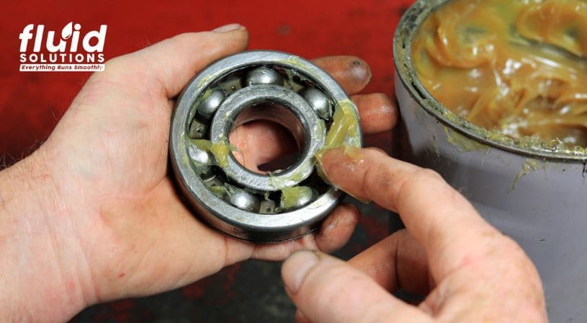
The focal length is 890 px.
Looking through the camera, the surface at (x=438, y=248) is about 0.294 meters away.
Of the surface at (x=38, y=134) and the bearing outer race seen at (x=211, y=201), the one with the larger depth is the surface at (x=38, y=134).
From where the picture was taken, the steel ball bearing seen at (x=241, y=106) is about 0.378 meters away.
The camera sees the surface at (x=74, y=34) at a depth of 0.484 meters.
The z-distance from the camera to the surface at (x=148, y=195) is 0.373 meters.
